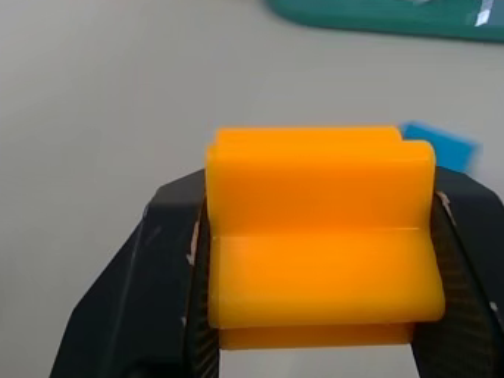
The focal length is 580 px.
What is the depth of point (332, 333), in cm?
7.7
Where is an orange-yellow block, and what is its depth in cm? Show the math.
Pixel: (318, 209)
Edge pixels: (322, 128), (326, 344)
Size in pixels = sqrt((326 - 322)**2 + (344 - 128)**2) = 216 px
True size ~ 2.9 cm
Depth = focal length * true size / size in pixels = 580 * 2.9 / 216 = 7.8 cm
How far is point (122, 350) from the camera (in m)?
0.059
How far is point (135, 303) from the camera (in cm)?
6.2
